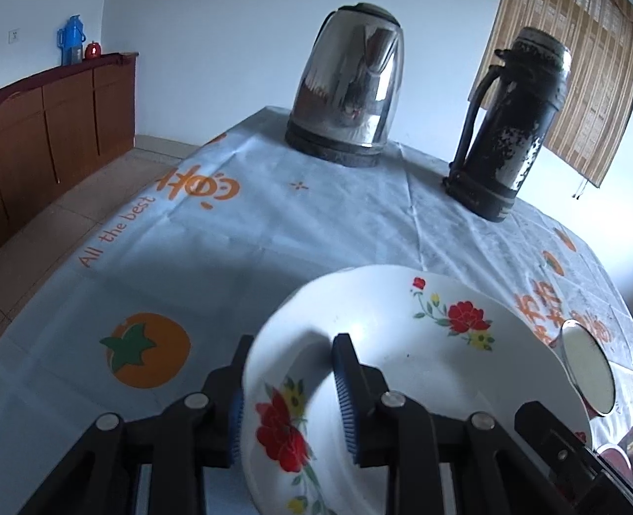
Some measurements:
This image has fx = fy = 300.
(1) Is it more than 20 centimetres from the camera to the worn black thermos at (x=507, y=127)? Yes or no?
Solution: Yes
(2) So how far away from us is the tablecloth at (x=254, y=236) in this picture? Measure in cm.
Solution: Somewhere near 25.7 centimetres.
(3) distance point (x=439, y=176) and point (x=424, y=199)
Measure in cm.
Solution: I get 13.9 centimetres.
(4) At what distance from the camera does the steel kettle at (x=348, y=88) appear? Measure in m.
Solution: Depth: 0.371 metres.
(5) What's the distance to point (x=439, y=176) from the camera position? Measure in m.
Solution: Around 0.512 metres.
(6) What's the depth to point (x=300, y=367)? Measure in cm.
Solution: I'd estimate 11.2 centimetres.
